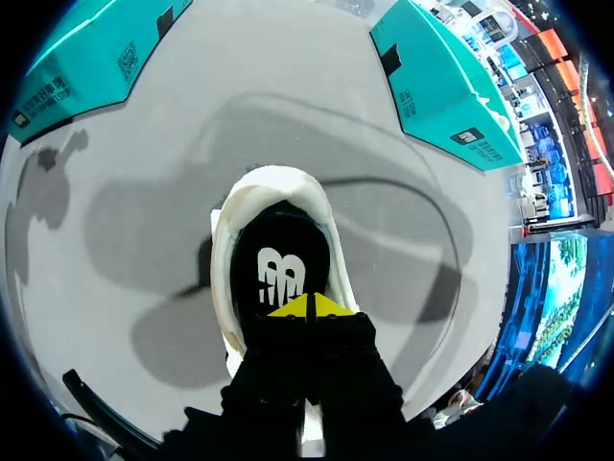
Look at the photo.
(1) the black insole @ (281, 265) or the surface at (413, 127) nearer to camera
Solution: black insole @ (281, 265)
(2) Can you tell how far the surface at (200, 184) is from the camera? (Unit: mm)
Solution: 172
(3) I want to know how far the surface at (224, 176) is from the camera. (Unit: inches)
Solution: 7.1
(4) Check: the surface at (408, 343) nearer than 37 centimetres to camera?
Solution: Yes.
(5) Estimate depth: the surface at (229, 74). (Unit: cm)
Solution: 18.8
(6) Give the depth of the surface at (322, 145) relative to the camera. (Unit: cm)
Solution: 22.3
